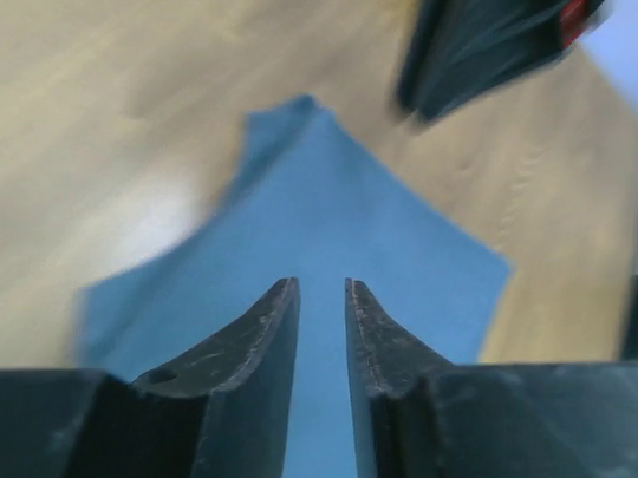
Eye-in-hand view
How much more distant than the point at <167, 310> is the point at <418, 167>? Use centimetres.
13.5 centimetres.
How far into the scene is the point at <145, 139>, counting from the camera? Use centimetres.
28.6 centimetres.
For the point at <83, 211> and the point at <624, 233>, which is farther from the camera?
The point at <624, 233>.
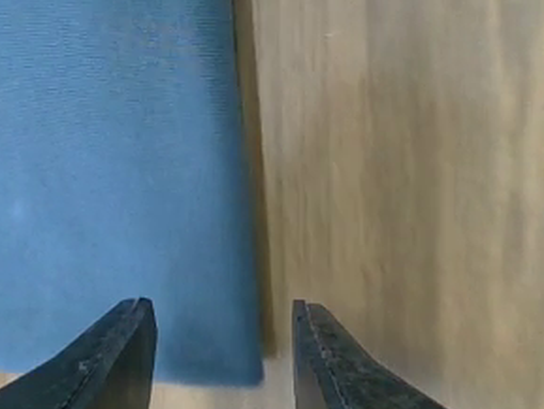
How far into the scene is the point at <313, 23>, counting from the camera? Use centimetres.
15.0 centimetres.
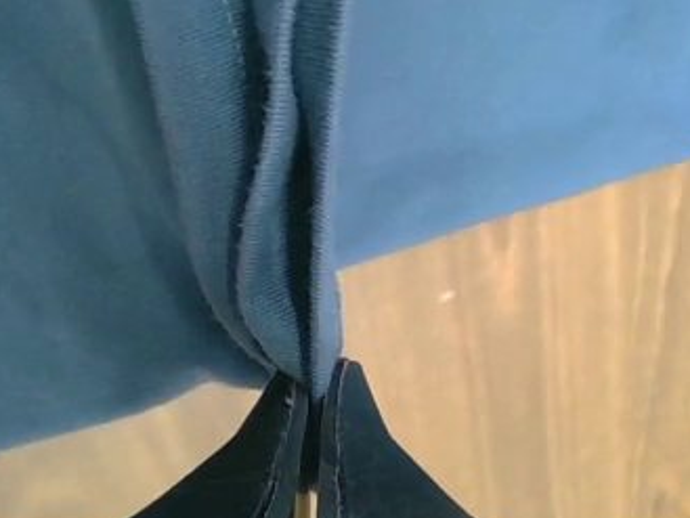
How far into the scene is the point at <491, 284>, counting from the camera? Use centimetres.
24.0 centimetres.
